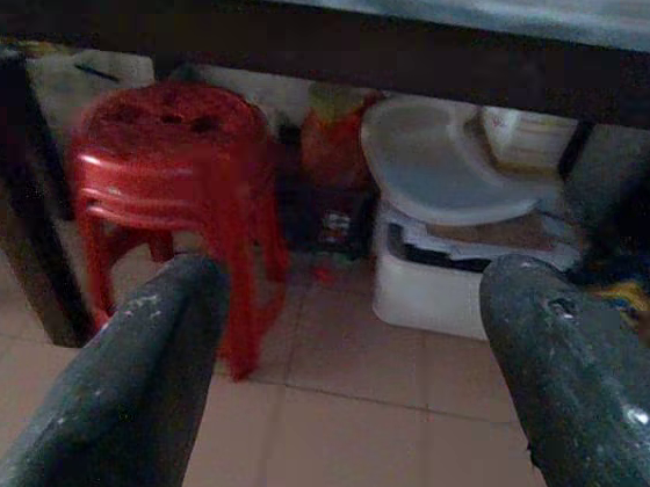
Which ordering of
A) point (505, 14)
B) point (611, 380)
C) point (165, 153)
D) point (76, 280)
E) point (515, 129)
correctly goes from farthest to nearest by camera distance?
1. point (515, 129)
2. point (76, 280)
3. point (165, 153)
4. point (505, 14)
5. point (611, 380)

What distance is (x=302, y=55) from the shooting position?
1.559 feet

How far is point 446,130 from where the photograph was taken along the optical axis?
1.06 meters

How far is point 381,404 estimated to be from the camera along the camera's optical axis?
87.9 centimetres

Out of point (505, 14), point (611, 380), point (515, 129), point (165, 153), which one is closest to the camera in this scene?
point (611, 380)

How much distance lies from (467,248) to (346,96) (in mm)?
402

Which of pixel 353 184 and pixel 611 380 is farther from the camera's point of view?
pixel 353 184

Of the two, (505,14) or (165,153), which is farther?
(165,153)

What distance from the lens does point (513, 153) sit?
3.263 ft

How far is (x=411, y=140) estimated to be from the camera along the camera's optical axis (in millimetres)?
1027

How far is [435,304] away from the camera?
962mm

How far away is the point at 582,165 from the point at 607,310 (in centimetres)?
116.2

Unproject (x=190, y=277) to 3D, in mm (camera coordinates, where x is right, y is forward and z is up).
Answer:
(-24, 84, -6)

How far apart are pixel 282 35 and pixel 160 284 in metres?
0.44

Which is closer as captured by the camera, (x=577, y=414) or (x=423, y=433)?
(x=577, y=414)

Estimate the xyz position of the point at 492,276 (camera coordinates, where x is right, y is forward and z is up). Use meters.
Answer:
(0.035, 0.098, -0.007)

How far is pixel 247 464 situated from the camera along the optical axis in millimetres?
777

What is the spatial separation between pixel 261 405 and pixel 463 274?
447mm

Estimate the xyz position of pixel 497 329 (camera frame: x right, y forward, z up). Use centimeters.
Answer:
(3.3, 9.1, -1.7)

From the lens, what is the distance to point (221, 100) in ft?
2.44

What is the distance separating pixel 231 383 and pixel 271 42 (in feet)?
2.04

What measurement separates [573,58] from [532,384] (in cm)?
47.3

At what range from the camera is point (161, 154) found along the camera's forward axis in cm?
60.0
